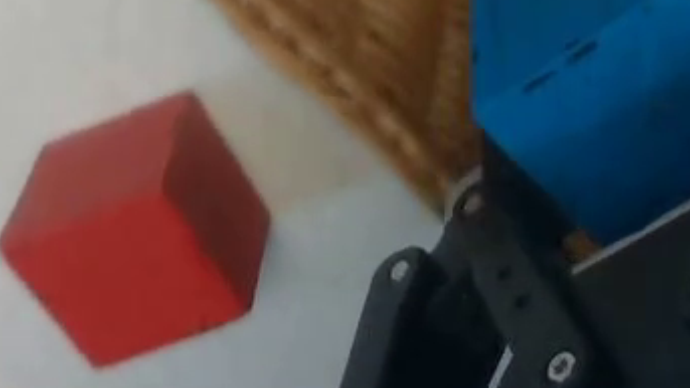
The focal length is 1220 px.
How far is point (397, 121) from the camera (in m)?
0.28
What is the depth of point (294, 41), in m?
0.27
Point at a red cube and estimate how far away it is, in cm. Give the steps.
Location: (137, 224)
Edge pixels: (20, 277), (252, 189)
Size in the image = √((252 - 20)² + (277 - 189)²) = 248 px
Real size ≈ 7.0 cm
Depth = focal length × real size / size in the image = 1220 × 7.0 / 248 = 34.4 cm
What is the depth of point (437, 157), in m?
0.29
